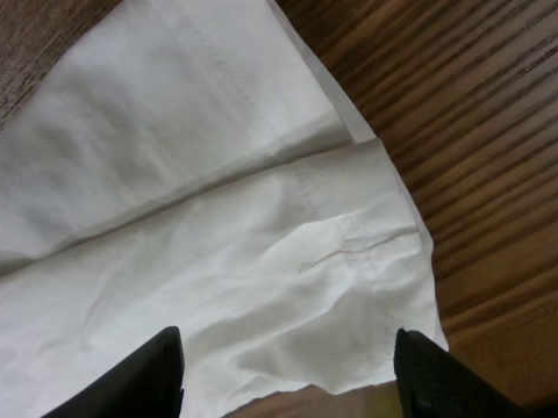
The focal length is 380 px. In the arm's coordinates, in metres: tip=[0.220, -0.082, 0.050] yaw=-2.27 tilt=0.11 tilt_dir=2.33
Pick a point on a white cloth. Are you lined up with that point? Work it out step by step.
White cloth: at (250, 249)
Where the gripper would land: (300, 223)
Offset right in the image ≈ -0.020 m
Offset up in the image ≈ -0.013 m
Image right, in the arm's axes = (cos(yaw), sin(yaw)) = (cos(-2.27), sin(-2.27)) = (-0.644, -0.765)
Image up, in the arm's axes = (-sin(yaw), cos(yaw)) = (0.765, -0.644)
Move = offset right · image right + offset up · image up = -0.020 · (-0.644, -0.765) + (-0.013) · (0.765, -0.644) = (0.003, 0.024) m
Goal = tip + move = (0.220, -0.082) + (0.003, 0.024) = (0.223, -0.058) m
Length of the move = √(0.003² + 0.024²) = 0.024 m
Lined up (within 0.02 m)? 0.024 ≥ 0.02, so no
